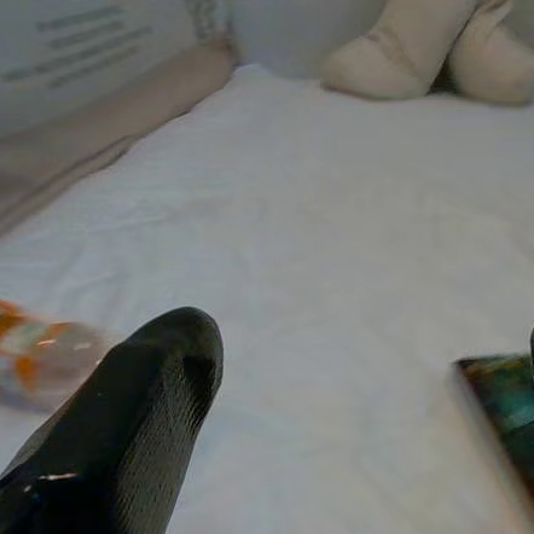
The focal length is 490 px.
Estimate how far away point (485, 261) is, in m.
0.498
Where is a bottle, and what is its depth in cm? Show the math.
Position in the image: (21, 346)
Edges: (7, 403), (34, 315)
Size in pixels = √((34 - 7)² + (403 - 315)²) = 92 px
Actual size ≈ 5.7 cm
Depth = focal length · actual size / size in pixels = 490 · 5.7 / 92 = 30.4 cm
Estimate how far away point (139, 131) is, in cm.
75.3
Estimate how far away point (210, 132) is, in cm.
77.7
